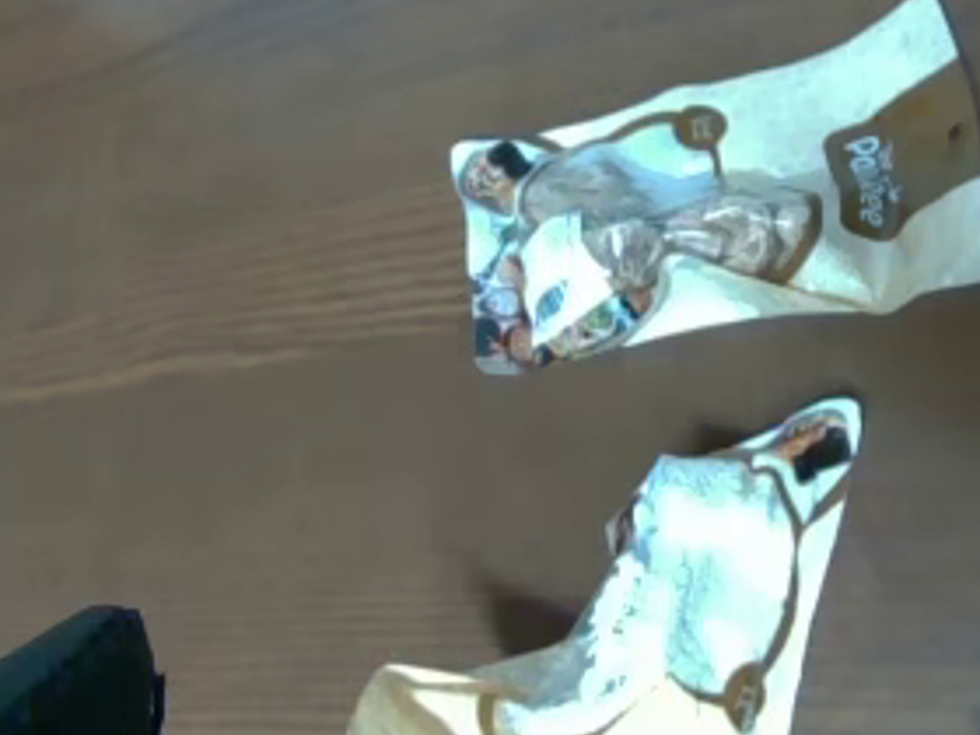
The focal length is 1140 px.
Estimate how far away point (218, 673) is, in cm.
50.7
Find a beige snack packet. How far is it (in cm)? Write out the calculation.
Pixel: (775, 194)
Edges: (473, 290), (979, 128)
Span in the image = sqrt((979 - 473)**2 + (290 - 128)**2) = 531 px
True span ~ 21.5 cm
Depth = focal length * true span / span in the image = 1140 * 21.5 / 531 = 46.2 cm
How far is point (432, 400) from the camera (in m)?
0.517
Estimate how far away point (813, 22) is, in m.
0.514
